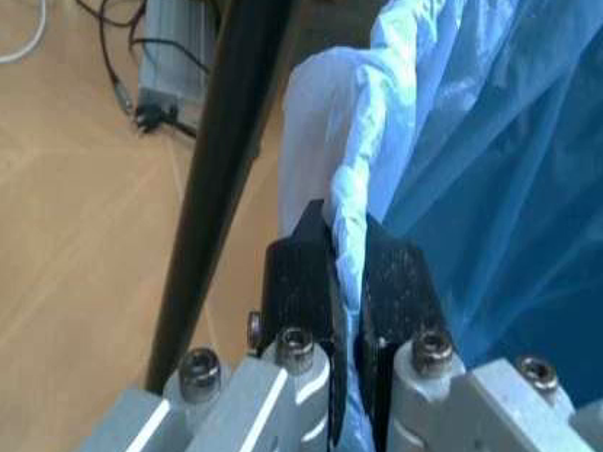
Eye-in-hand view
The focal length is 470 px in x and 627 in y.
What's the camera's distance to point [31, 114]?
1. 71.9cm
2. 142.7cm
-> 1
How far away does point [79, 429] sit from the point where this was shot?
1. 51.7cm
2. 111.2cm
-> 1
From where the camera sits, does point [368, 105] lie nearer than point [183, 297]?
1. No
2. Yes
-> 2
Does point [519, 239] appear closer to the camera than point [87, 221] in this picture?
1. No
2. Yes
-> 2
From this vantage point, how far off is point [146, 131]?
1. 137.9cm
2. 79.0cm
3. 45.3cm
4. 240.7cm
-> 2
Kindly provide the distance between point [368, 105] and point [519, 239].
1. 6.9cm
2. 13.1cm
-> 2
